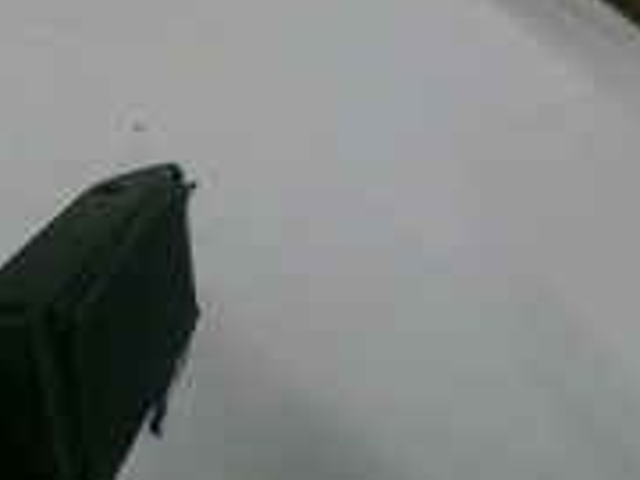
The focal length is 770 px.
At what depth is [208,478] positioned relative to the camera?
5.06 inches

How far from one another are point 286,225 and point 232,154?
0.023 meters

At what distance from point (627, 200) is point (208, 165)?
0.339 feet

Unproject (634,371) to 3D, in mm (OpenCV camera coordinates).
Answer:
(65, 27, 155)

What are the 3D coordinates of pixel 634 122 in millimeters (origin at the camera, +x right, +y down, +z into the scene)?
(90, -33, 209)

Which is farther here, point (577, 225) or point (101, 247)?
point (577, 225)

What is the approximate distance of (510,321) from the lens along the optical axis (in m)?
0.158

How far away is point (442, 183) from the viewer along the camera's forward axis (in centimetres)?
18.0

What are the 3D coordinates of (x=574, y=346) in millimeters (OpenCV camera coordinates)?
(53, 22, 157)

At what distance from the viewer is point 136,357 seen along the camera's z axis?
8.6 centimetres

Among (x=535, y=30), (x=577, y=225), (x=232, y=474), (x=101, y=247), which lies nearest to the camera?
(x=101, y=247)

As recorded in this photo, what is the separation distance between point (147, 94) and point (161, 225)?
9.8 centimetres

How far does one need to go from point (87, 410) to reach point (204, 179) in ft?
0.325

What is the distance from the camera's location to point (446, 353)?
0.151 m

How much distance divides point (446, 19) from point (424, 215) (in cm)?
8.1

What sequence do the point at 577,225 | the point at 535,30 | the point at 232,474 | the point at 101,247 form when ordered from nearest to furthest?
1. the point at 101,247
2. the point at 232,474
3. the point at 577,225
4. the point at 535,30

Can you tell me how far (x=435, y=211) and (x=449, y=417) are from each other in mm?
50

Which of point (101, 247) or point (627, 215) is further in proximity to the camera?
point (627, 215)

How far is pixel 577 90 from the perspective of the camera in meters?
0.213

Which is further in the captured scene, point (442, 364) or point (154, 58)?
point (154, 58)

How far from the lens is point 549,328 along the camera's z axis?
0.158 m

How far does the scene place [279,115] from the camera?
0.185m

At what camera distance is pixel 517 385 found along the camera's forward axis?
0.488ft
